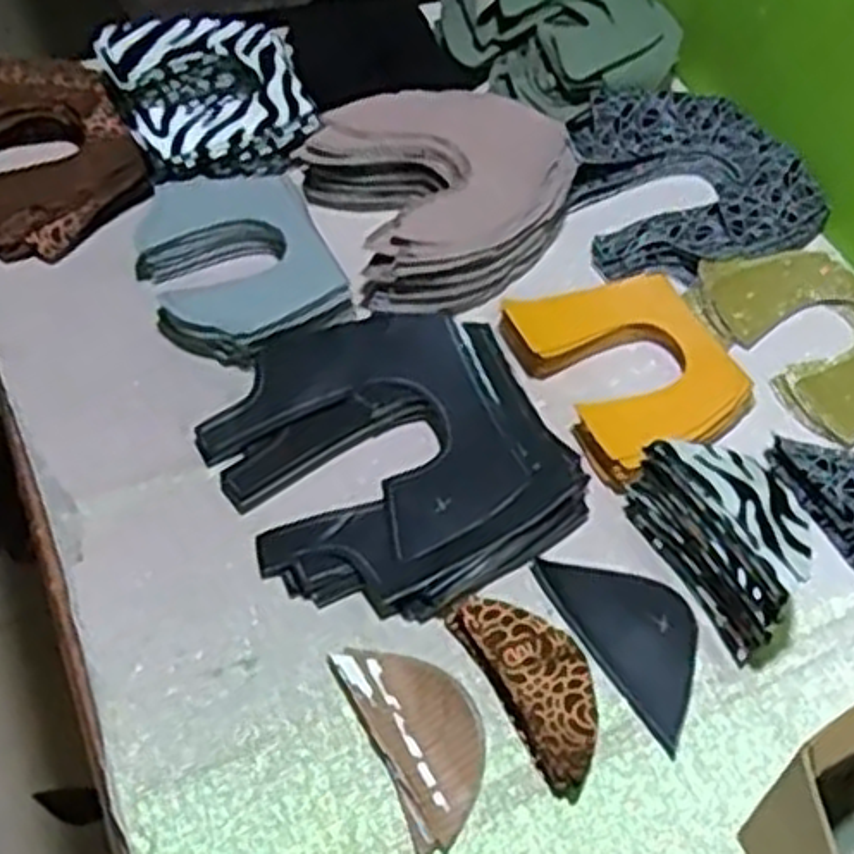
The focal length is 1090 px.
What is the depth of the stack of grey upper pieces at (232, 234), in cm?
75.1
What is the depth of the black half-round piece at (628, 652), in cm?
62.4
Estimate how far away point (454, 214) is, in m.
0.78
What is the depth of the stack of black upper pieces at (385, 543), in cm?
66.7
